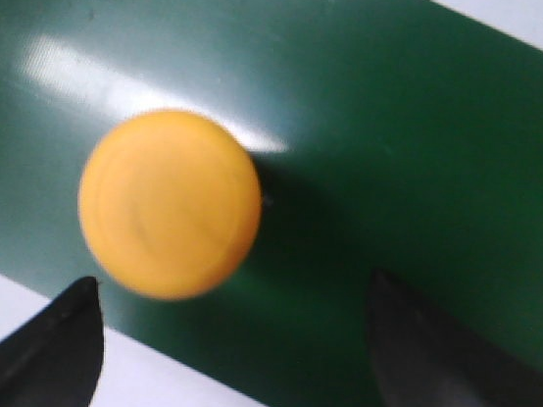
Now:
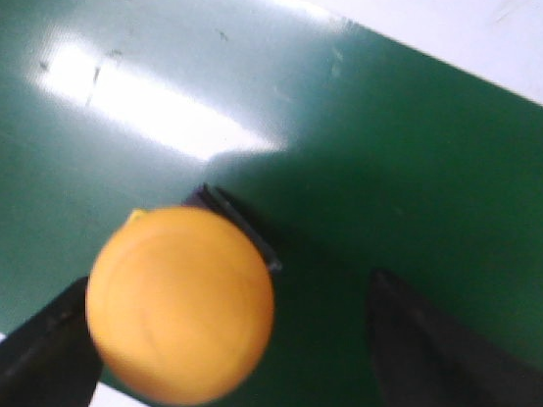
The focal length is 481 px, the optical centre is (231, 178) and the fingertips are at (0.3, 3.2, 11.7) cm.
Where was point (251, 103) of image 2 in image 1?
[241, 43]
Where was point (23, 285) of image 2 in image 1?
[18, 226]
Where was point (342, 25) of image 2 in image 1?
out of view
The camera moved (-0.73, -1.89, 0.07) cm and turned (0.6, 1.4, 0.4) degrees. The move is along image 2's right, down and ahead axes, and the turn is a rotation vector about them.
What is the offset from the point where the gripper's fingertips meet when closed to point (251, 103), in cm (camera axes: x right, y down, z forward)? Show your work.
Same point in image 1: (241, 43)
Lens distortion: small
With the camera's turn undone = (241, 43) rotated by (-0.6, -1.4, -0.4) degrees = (228, 48)
Shift in y = 48 - 103 = -55 px
Pixels from centre = 48 - 178 = -130 px
Depth = (focal length × move down - pixels from centre × move ahead) / shift = (481 × (-1.89) - (-130) × 0.07) / (-55) = (-909.09 - (-9.1)) / (-55) = -899.99 / (-55) = 16.4 cm
Right of the camera = (x - centre x) × depth / focal length = (251 - 231) × 16.4 / 481 = 0.7 cm
Down from the camera = (y - centre y) × depth / focal length = (103 - 178) × 16.4 / 481 = -2.6 cm
Offset = (right, down, depth) - fingertips = (0.7, -2.6, 16.4) - (0.3, 3.2, 11.7) = (0.4, -5.8, 4.7) cm
Between the fingers? no
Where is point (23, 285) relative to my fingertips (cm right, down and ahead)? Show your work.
Same point in image 1: (18, 226)
Lens distortion: small
With the camera's turn undone = (18, 226) rotated by (-0.6, -1.4, -0.4) degrees = (4, 233)
Shift in y = 233 - 285 = -52 px
Pixels from centre = 233 - 178 = 55 px
Depth = (focal length × move down - pixels from centre × move ahead) / shift = (481 × (-1.89) - 55 × 0.07) / (-52) = (-909.09 - 3.85) / (-52) = -912.94 / (-52) = 17.6 cm
Right of the camera = (x - centre x) × depth / focal length = (23 - 231) × 17.6 / 481 = -7.6 cm
Down from the camera = (y - centre y) × depth / focal length = (285 - 178) × 17.6 / 481 = 3.9 cm
Offset = (right, down, depth) - fingertips = (-7.6, 3.9, 17.6) - (0.3, 3.2, 11.7) = (-7.9, 0.7, 5.9) cm
Between the fingers? no
